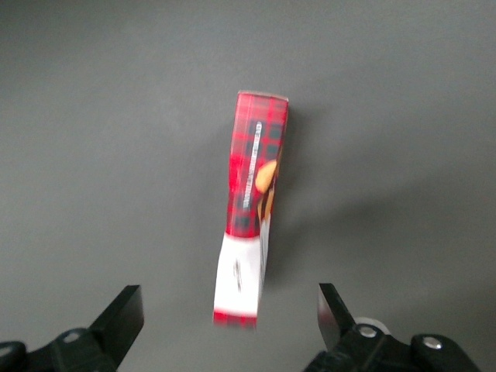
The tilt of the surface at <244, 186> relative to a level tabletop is 5 degrees.
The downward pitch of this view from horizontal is 79 degrees.
